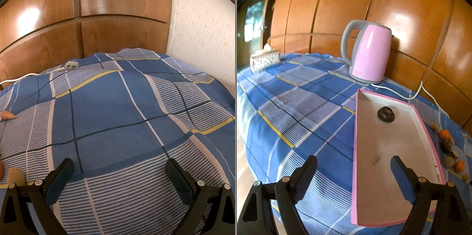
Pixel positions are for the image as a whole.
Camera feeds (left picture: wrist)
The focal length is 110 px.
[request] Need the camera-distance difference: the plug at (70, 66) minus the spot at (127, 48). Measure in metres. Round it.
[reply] -0.13 m
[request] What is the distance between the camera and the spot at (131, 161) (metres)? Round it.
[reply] 0.11 m
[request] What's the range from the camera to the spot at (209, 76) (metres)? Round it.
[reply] 0.26 m
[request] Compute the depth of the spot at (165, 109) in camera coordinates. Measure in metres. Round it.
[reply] 0.16 m
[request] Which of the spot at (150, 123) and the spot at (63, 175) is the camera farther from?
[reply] The spot at (150, 123)
